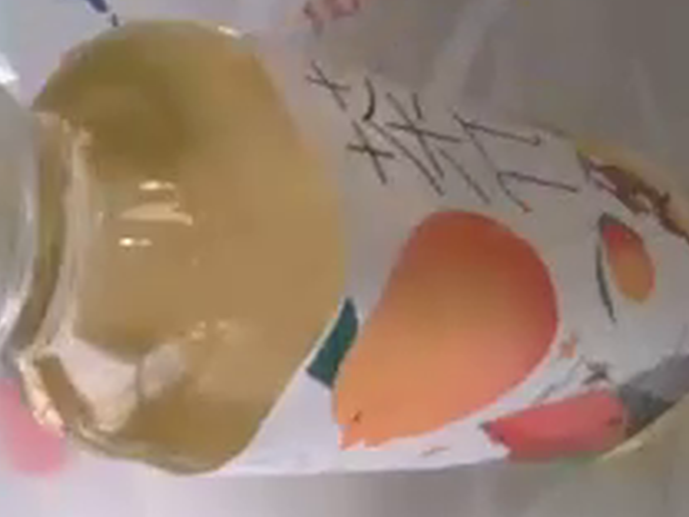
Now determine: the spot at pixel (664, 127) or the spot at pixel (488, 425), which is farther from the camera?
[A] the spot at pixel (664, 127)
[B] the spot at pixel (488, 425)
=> A
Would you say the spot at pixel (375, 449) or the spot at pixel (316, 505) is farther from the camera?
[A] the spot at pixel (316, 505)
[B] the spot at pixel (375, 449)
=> A
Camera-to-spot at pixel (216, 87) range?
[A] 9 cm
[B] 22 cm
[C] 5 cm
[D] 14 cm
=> D
